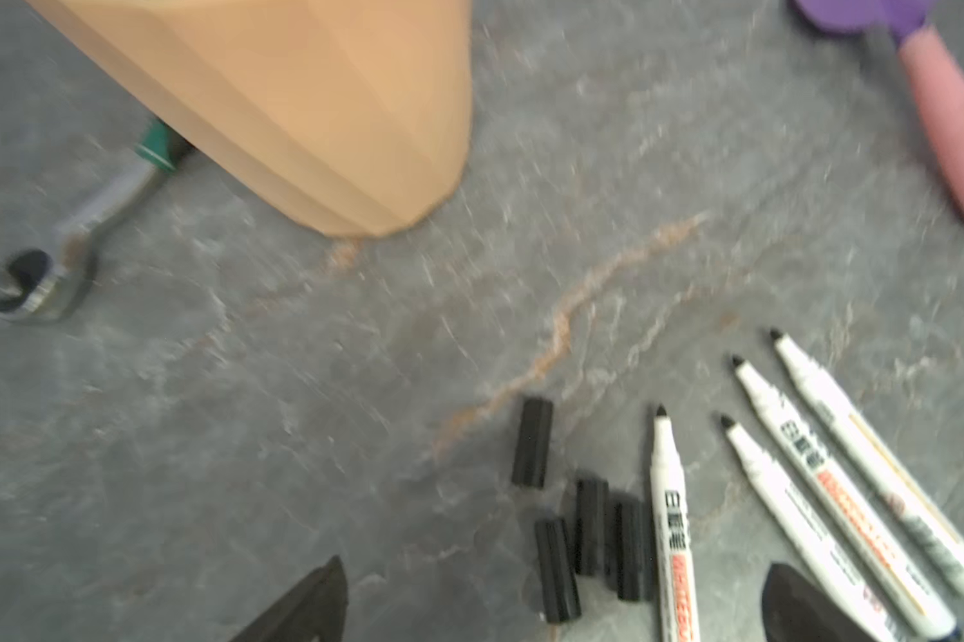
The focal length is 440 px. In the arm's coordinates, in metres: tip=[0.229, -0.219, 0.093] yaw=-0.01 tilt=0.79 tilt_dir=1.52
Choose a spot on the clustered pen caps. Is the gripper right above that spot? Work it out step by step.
Clustered pen caps: pixel (588, 525)
Where the gripper would land: (529, 554)
Error right in the picture: about 0.023 m
Error up in the picture: about 0.010 m
Picture right, in the arm's axes = (cos(yaw), sin(yaw)) = (cos(-0.01), sin(-0.01)) = (1.000, -0.010)
Picture up, in the arm's axes = (-sin(yaw), cos(yaw)) = (0.010, 1.000)
Move = error right * picture right + error up * picture up = 0.023 * (1.000, -0.010) + 0.010 * (0.010, 1.000) = (0.023, 0.010) m
Target = tip + move = (0.229, -0.219) + (0.023, 0.010) = (0.252, -0.209) m
Distance to move = sqrt(0.023^2 + 0.010^2) = 0.025 m
Lined up (within 0.02 m)? 0.025 >= 0.02, so no
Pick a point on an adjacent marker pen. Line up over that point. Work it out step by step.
Adjacent marker pen: pixel (675, 569)
Where the gripper would land: (529, 554)
Error right in the picture: about 0.056 m
Error up in the picture: about -0.005 m
Picture right, in the arm's axes = (cos(yaw), sin(yaw)) = (cos(-0.01), sin(-0.01)) = (1.000, -0.010)
Picture up, in the arm's axes = (-sin(yaw), cos(yaw)) = (0.010, 1.000)
Move = error right * picture right + error up * picture up = 0.056 * (1.000, -0.010) + (-0.005) * (0.010, 1.000) = (0.056, -0.006) m
Target = tip + move = (0.229, -0.219) + (0.056, -0.006) = (0.285, -0.225) m
Distance to move = sqrt(0.056^2 + (-0.006)^2) = 0.056 m
Lined up to begin with (within 0.02 m)? 0.056 >= 0.02, so no
